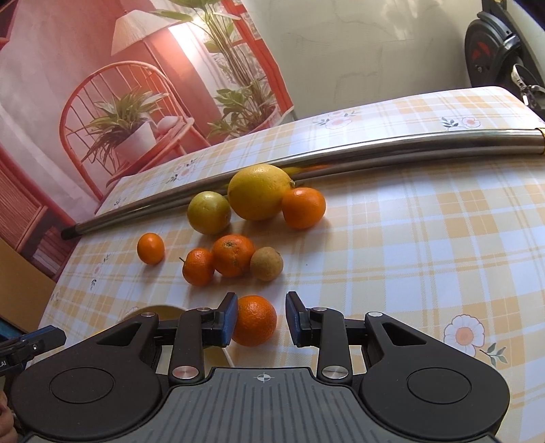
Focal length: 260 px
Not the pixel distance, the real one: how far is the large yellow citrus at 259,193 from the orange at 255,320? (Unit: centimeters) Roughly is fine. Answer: 11 cm
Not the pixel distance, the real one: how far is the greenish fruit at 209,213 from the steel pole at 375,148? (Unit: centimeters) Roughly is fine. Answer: 17 cm
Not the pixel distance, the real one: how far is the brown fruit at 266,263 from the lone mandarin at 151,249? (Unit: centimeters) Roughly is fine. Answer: 16 cm
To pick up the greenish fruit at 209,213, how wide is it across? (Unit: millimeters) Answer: 46 mm
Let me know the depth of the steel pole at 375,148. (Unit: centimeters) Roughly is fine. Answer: 21 cm
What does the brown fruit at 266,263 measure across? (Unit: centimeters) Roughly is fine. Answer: 3 cm
